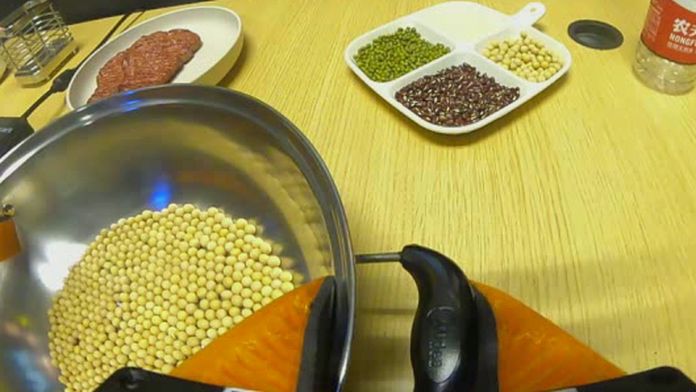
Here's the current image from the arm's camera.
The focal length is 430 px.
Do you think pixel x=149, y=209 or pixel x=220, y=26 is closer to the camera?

pixel x=149, y=209

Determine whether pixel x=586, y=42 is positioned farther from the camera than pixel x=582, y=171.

Yes.

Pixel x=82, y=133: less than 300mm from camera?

Yes.

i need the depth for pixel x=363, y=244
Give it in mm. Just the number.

244

